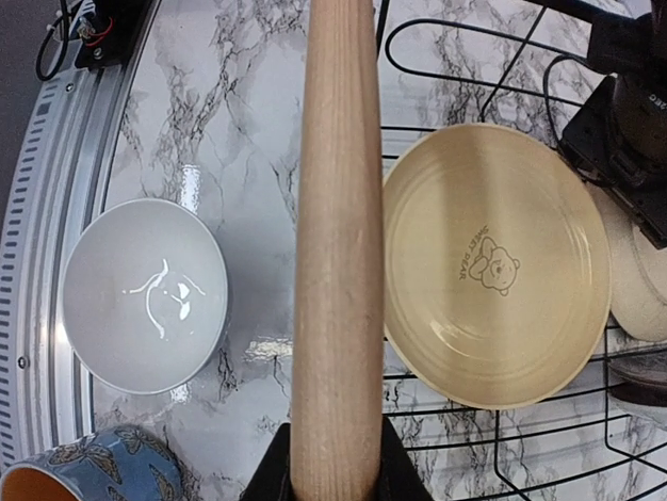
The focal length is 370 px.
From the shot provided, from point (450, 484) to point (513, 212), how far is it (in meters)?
0.22

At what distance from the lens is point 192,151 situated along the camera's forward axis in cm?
28.3

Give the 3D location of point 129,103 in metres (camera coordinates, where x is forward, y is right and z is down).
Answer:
(0.291, -0.192, -0.139)

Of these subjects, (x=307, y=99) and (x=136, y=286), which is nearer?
(x=307, y=99)

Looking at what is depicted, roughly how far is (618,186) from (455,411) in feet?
0.65

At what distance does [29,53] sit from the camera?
0.30 metres

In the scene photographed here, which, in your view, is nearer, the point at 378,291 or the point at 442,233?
the point at 378,291

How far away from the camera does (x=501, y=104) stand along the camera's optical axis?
31.2 cm

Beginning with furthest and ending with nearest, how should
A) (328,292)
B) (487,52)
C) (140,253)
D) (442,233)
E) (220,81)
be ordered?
(487,52), (220,81), (442,233), (140,253), (328,292)

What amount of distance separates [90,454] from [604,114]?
0.39 meters

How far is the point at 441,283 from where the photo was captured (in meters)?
0.27

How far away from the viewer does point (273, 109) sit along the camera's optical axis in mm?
295

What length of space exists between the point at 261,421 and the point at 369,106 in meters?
0.23

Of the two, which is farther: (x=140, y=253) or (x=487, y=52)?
(x=487, y=52)

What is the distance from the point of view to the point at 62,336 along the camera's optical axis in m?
0.24

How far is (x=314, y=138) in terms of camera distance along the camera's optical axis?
7.3 cm

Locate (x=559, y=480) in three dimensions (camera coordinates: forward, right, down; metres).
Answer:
(0.240, 0.204, 0.204)

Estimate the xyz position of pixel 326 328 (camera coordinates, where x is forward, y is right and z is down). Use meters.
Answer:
(0.065, -0.001, 0.014)

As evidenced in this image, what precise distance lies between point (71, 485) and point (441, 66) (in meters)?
0.43

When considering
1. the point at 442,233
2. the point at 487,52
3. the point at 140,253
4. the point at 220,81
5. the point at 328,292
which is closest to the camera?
the point at 328,292

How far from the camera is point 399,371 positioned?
25.6 cm

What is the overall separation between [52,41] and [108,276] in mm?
346

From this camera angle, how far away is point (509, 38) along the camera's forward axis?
0.34 meters
